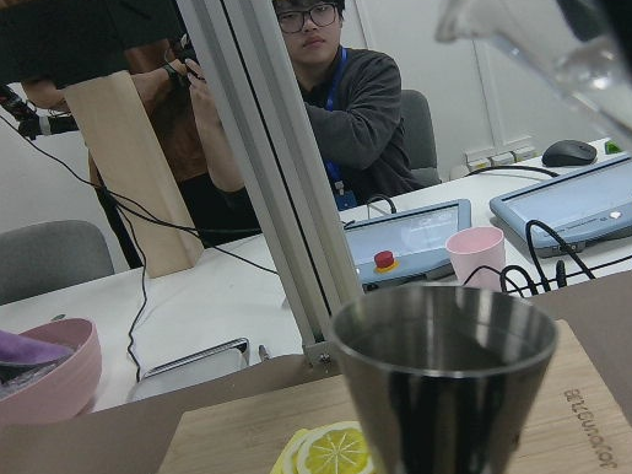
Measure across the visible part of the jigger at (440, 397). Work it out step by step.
True span ≈ 3.3 cm
Edges: (351, 397), (535, 397)
Span in the image = 535 - 351 = 184 px
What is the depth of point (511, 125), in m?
2.450
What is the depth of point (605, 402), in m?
0.370
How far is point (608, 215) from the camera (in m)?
0.808
